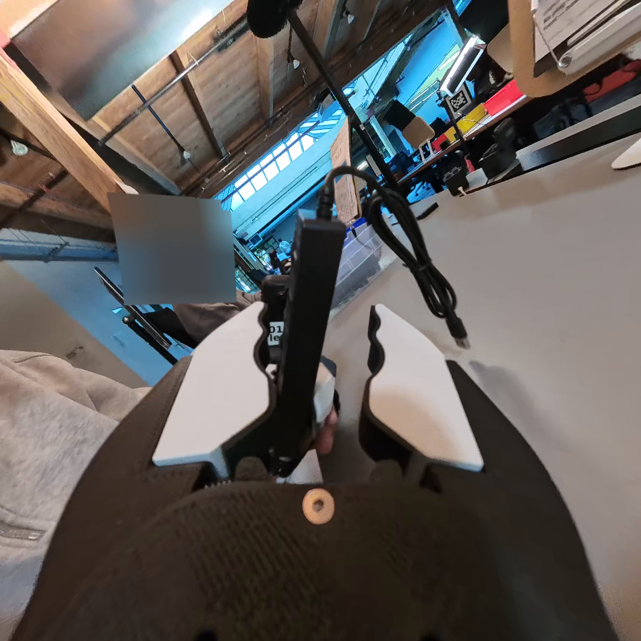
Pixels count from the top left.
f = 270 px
Input: I'm checking: point (276, 8) further than 1.1 m from the camera?
Output: yes
Input: Checking: how far is point (395, 227) from my camera right now?
Output: 0.95 m
Input: How far from point (395, 227) is point (20, 530)?
Output: 1.02 m
Input: Does the camera see point (20, 530) from a shorter distance than point (15, 294)?
Output: yes
Input: Please identify which of point (129, 397) and point (487, 82) is nearest the camera.
Output: point (129, 397)
